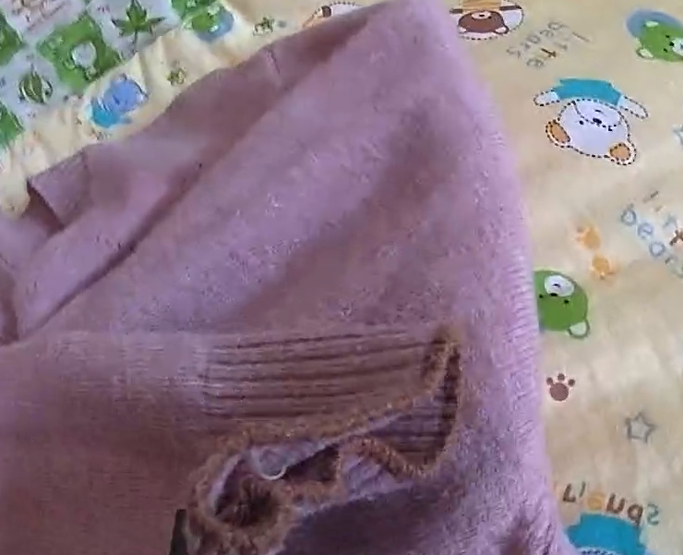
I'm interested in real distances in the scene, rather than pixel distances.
The vector from pixel 224,48 to pixel 475,235 has a length of 190 mm.
The estimated depth of pixel 277,122 from the camera is 178 mm.
The estimated distance from pixel 438,139 to pixel 135,319 is 104 mm.
Measured from the camera, pixel 438,139 is 158 mm away.
In this image, the depth of pixel 650,480 is roughly 124 mm.
The z-distance from the camera to pixel 135,319 is 163 mm.
